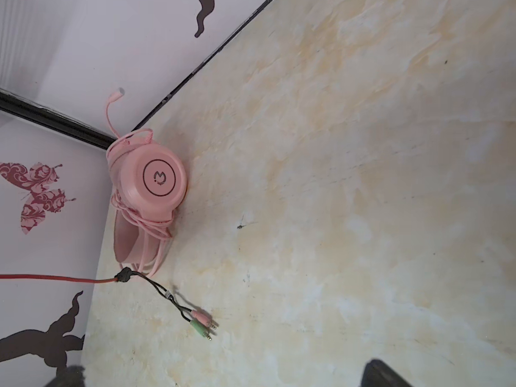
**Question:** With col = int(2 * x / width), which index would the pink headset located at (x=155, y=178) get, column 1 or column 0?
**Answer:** Column 0.

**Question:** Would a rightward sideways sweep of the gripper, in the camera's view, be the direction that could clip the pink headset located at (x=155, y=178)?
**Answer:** No.

